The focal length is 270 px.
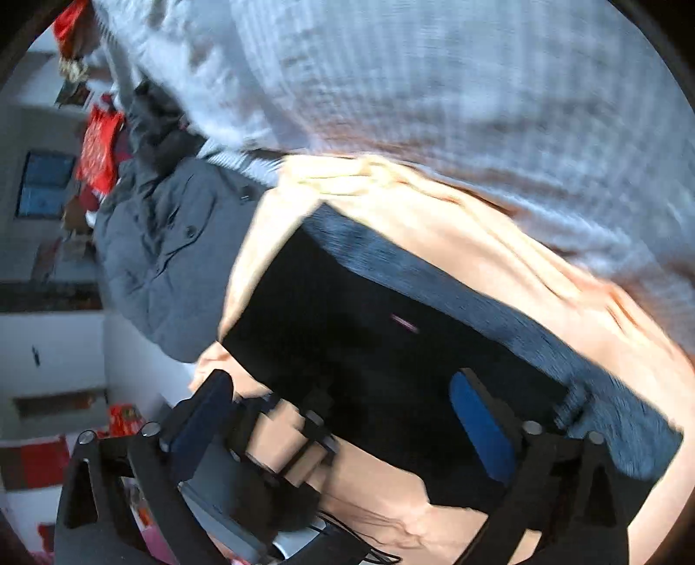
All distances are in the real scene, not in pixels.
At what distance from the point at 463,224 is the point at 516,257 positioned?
57mm

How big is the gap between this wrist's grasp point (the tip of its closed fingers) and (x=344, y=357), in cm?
13.3

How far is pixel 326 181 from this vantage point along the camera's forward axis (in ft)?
0.94

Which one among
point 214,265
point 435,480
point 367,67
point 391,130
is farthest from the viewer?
point 214,265

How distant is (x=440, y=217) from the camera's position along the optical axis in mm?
232

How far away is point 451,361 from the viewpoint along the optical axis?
0.738ft

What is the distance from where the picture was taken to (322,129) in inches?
8.82

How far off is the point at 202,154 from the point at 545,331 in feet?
1.97

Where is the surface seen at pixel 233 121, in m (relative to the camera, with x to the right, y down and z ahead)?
(-0.130, -0.206, 0.252)

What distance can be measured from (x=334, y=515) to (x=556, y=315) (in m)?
0.35

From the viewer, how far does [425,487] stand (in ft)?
0.72

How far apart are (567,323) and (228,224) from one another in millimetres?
439

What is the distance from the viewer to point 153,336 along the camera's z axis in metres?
0.43

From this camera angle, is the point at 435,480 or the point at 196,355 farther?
the point at 196,355

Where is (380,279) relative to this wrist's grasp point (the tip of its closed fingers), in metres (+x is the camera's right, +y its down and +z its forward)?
(0.034, -0.050, 0.121)

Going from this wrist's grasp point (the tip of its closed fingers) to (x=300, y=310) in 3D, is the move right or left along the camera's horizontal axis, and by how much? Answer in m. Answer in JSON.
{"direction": "left", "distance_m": 0.045}

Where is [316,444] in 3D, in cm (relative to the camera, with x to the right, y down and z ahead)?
(-2.0, 11.8, 18.6)

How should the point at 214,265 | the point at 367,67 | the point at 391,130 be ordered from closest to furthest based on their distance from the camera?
1. the point at 367,67
2. the point at 391,130
3. the point at 214,265

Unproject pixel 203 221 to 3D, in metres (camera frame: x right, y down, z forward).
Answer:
(-0.229, -0.119, 0.386)

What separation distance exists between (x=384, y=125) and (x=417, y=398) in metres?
0.24

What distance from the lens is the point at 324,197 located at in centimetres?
29.0

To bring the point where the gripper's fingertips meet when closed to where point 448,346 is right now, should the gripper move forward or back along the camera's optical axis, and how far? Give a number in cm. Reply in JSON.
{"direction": "forward", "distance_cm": 9.8}

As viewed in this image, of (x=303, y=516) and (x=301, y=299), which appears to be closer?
(x=303, y=516)

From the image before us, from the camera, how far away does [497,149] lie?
5.02 inches

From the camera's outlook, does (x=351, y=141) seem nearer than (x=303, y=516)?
No

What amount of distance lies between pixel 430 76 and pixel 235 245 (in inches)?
12.54

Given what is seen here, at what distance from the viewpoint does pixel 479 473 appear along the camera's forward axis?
0.650ft
